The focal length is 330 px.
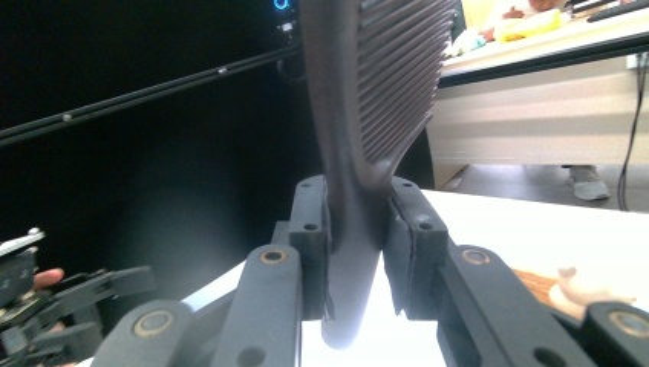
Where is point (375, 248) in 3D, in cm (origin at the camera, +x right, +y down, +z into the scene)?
(1.5, 1.9, 9.6)

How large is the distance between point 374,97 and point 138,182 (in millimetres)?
1244

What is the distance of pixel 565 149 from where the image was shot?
1287mm

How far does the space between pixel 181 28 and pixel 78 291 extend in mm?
1131

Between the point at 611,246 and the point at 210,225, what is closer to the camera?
the point at 611,246

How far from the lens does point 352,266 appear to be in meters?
0.10

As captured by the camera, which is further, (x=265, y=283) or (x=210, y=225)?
(x=210, y=225)

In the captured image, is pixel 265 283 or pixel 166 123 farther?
pixel 166 123

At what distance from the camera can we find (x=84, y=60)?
1.01 meters

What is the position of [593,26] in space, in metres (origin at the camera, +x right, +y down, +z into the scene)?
(0.875, -0.508, 1.075)

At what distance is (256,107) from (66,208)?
2.442 feet

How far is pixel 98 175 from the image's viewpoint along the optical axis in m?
1.06

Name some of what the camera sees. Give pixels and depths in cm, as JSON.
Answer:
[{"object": "dark ribbed spatula", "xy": [375, 84], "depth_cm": 6.8}]

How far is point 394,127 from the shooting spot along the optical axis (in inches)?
3.16

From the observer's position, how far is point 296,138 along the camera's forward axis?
4.987 ft

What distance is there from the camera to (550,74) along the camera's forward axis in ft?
3.96

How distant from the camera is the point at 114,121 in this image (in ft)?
3.53

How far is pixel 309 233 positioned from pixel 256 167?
136.4 centimetres
